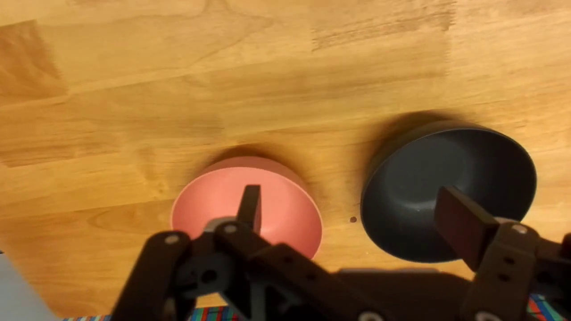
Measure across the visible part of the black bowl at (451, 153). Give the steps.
Physical span: about 17.1 cm
Edge pixels: (367, 233), (518, 143)
Span in pixels = sqrt((518 - 367)^2 + (233 - 143)^2) = 176 px
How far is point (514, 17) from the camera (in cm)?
31.1
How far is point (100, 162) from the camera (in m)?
0.40
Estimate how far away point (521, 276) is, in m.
0.09
